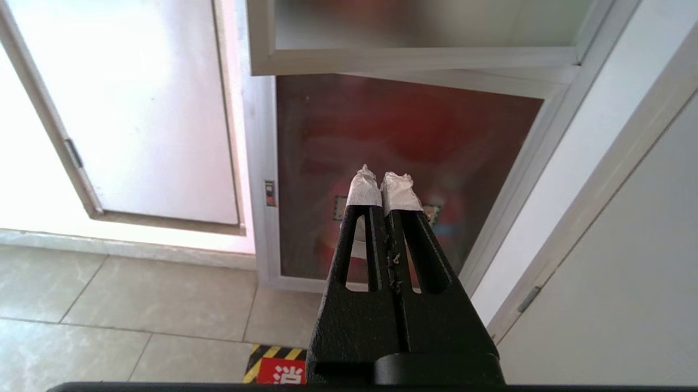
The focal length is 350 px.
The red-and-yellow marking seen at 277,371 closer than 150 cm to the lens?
yep
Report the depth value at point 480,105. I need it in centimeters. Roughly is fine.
72 cm, roughly.
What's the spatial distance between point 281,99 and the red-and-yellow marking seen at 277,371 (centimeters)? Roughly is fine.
Around 84 cm.
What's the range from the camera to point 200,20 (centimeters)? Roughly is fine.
Approximately 85 cm.
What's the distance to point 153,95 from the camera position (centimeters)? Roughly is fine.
Roughly 97 cm.
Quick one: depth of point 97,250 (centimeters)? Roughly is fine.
Close to 132 cm.
